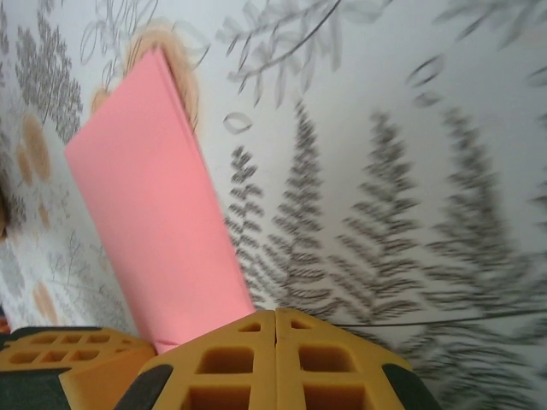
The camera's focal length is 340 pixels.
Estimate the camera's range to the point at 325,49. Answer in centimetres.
6.5 cm
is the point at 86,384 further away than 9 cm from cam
Yes
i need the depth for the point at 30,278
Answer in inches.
13.0 in
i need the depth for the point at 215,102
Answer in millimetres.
89 mm
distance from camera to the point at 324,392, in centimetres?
5.9 cm
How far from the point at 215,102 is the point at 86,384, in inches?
4.8 in
